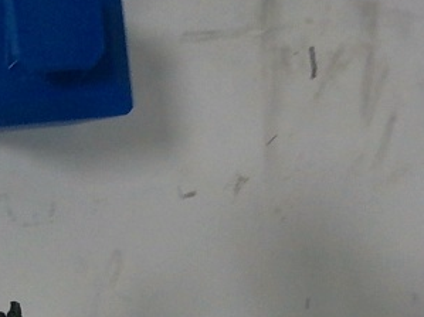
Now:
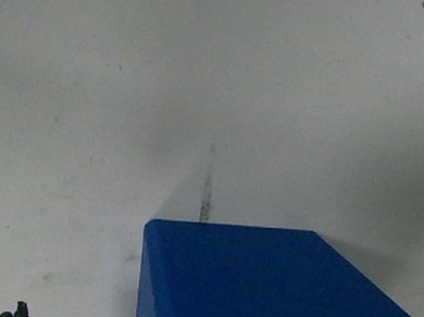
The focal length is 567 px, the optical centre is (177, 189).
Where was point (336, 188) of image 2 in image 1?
out of view
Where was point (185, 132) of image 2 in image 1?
out of view
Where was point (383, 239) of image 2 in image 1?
hidden
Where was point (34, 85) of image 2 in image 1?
out of view
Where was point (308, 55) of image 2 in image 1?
out of view
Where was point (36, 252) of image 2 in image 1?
out of view
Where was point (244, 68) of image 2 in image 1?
out of view
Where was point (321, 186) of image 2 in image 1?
out of view
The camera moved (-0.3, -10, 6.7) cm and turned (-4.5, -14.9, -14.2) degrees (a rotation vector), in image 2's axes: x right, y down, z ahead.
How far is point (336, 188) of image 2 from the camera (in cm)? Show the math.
Same point in image 1: out of view, so can't triangulate
Depth by eye ≈ 14.4 cm
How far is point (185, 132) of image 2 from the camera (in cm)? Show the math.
Same point in image 1: out of view, so can't triangulate
Depth by eye ≈ 13.8 cm
